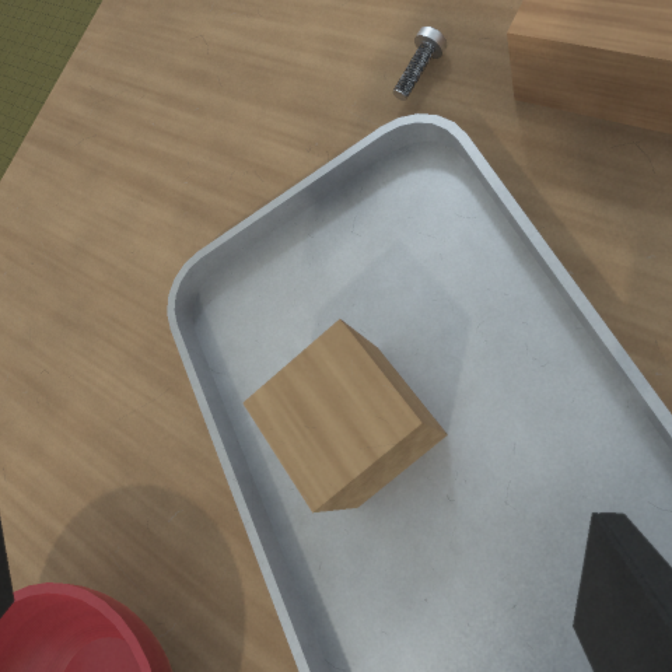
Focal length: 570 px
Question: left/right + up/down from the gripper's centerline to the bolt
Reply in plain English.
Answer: Translate 1.3 inches to the right and 4.0 inches up.

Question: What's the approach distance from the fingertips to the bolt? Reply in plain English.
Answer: Looks like 5.5 inches.

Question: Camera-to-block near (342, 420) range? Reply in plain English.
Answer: Looks like 5.7 inches.

